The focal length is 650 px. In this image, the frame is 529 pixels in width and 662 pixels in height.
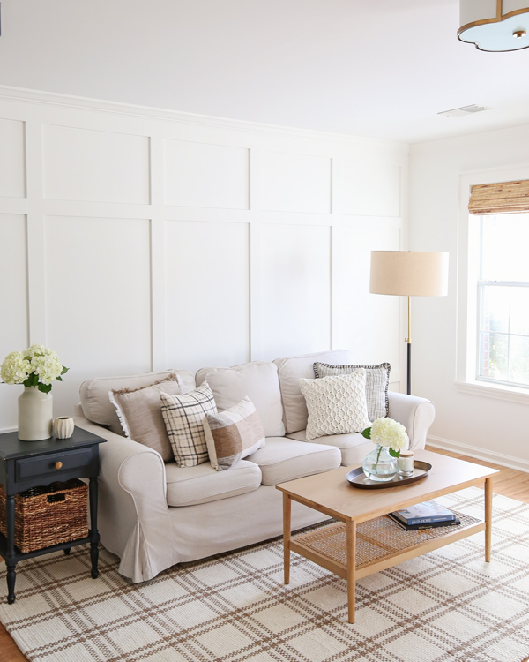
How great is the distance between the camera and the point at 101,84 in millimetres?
3654

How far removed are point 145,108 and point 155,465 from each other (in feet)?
7.70

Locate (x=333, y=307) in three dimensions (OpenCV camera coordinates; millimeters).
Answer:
(565, -191, 5281)

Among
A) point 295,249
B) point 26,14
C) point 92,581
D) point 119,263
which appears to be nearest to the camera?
point 26,14

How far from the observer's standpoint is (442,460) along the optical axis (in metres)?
3.55

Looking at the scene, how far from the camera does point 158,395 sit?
363cm

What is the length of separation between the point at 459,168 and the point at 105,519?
12.7ft

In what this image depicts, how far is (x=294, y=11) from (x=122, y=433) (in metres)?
2.30

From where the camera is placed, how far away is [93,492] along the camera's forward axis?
318 centimetres

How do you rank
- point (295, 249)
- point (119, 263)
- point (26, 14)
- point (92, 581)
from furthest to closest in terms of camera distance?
1. point (295, 249)
2. point (119, 263)
3. point (92, 581)
4. point (26, 14)

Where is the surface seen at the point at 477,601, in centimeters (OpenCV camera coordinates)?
(97, 124, 296)

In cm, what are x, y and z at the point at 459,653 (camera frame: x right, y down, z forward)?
(77, 128, 256)

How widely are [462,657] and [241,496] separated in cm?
135

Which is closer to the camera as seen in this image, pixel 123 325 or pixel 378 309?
pixel 123 325

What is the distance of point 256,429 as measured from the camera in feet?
12.3

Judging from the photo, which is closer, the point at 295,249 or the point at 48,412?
the point at 48,412

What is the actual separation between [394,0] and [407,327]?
129 inches

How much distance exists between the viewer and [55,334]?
3.98 metres

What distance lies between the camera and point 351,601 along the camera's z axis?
2.78 metres

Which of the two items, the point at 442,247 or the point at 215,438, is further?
the point at 442,247

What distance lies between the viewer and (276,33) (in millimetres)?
2867

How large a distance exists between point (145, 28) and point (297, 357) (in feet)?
8.08

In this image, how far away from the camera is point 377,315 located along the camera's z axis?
18.4ft
